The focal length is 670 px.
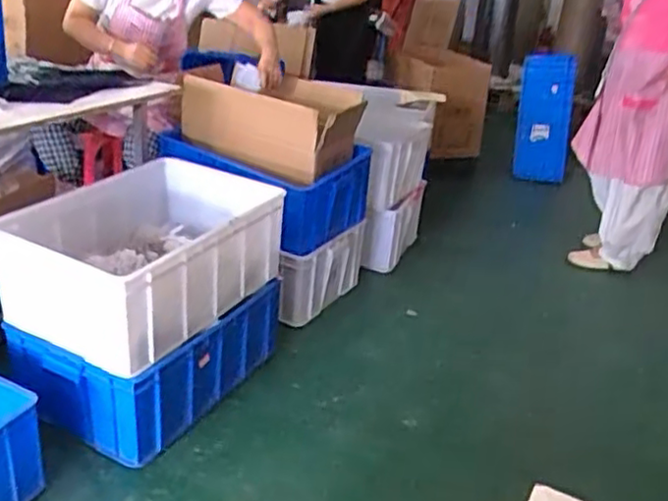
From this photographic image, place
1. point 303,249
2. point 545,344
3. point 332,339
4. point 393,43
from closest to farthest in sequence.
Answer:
point 545,344 < point 332,339 < point 303,249 < point 393,43

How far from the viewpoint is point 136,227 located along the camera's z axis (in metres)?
1.723

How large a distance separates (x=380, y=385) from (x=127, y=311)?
2.411ft

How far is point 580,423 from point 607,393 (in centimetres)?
12.4

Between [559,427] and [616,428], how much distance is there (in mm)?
128

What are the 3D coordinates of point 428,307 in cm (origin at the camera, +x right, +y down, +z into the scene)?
(28.8, 17.5, 205.9)

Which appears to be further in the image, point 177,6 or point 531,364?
point 177,6

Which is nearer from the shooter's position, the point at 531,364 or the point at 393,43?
the point at 531,364

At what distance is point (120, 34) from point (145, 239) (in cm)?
77.1

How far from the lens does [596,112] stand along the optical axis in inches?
87.93

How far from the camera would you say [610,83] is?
2.166 metres

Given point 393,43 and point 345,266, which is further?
point 393,43

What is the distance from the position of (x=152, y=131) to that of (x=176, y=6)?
1.261 feet

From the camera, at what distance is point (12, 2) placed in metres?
2.374

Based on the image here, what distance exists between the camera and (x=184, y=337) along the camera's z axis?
4.813 feet

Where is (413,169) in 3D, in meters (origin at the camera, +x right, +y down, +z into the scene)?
(0.291, -0.299, 2.496)

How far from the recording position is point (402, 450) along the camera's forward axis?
5.056 feet

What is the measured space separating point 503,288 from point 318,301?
1.815 feet

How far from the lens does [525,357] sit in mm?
1755

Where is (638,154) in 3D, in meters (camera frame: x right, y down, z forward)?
(0.969, -0.306, 2.188)

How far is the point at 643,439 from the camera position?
5.141ft

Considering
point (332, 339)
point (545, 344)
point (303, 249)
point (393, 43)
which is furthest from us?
point (393, 43)

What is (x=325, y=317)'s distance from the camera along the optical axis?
84.66 inches
